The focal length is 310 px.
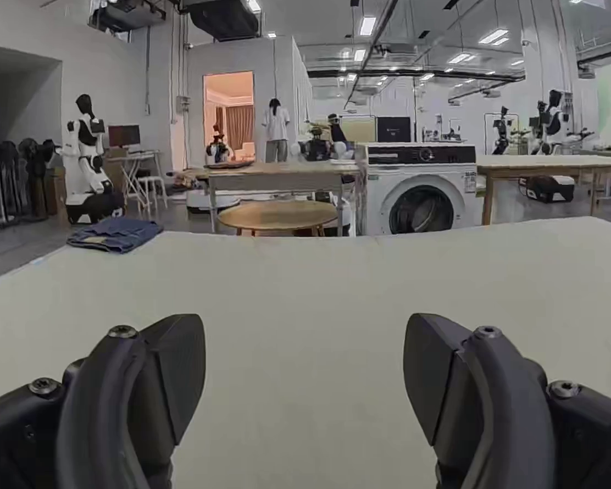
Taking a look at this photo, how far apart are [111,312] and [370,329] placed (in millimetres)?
471

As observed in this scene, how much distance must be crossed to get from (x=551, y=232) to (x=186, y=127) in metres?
6.56

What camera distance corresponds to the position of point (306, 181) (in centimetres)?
163.3

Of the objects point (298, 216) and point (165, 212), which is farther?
point (165, 212)

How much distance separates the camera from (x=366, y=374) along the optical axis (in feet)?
1.32

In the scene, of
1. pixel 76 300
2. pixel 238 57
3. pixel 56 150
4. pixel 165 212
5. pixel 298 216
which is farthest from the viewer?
pixel 238 57

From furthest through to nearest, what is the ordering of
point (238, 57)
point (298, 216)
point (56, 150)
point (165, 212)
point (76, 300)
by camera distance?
point (238, 57), point (165, 212), point (56, 150), point (298, 216), point (76, 300)

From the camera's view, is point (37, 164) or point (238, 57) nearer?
point (37, 164)

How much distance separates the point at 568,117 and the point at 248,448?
476.8cm

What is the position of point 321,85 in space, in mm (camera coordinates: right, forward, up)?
(457, 7650, 4258)

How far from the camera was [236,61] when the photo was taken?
5537 millimetres

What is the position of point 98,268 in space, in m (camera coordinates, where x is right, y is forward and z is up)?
(-0.532, 0.703, -0.086)

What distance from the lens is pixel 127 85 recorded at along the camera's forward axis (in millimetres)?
4761

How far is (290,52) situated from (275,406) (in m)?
6.50

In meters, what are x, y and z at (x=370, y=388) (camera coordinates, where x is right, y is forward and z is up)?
(0.083, 0.380, -0.189)

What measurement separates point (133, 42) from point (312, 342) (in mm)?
6883

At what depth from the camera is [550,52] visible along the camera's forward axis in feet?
13.88

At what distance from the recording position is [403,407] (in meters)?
0.34

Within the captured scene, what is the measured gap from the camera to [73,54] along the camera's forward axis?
10.937 feet

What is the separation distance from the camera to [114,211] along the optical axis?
3.24 metres

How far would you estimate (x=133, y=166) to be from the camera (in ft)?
13.69

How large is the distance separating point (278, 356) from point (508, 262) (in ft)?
2.04

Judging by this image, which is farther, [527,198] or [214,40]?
[214,40]
